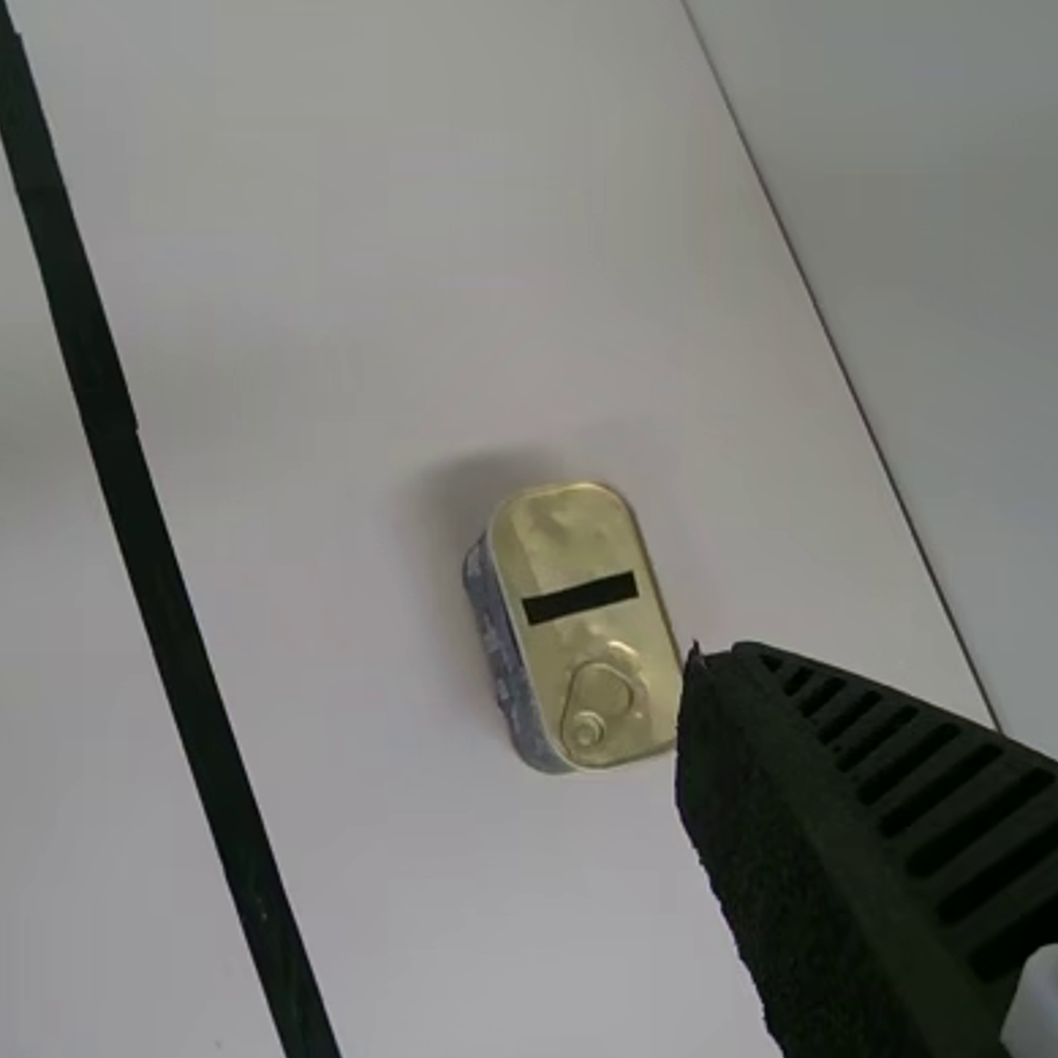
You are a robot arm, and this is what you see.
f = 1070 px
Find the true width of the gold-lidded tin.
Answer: approx. 0.067 meters
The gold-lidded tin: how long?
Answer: approx. 0.099 meters
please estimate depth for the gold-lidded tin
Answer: approx. 0.370 meters
